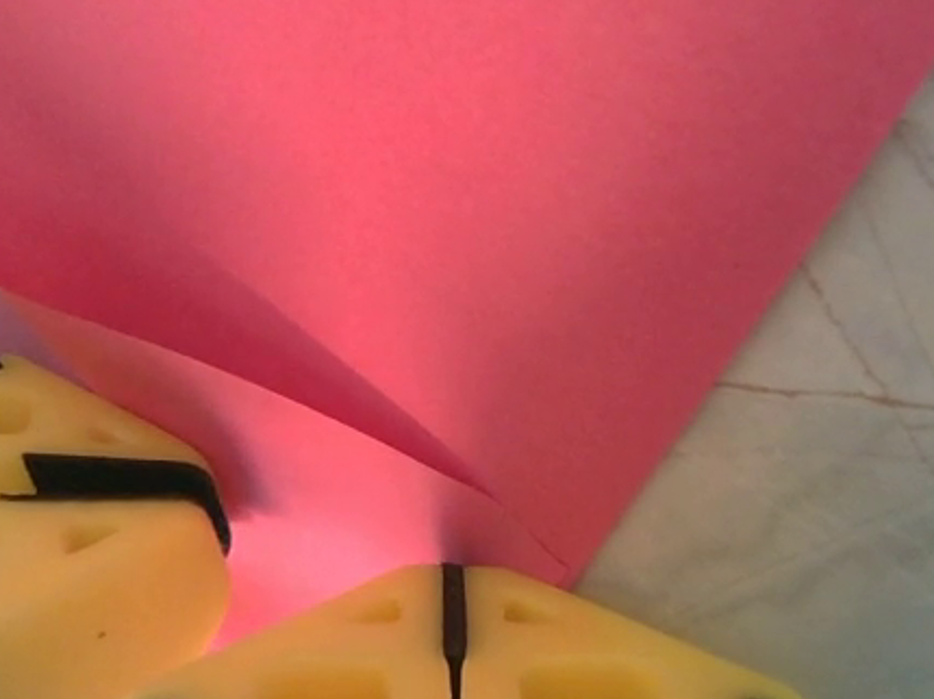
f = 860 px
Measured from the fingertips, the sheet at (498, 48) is 2.4in away.
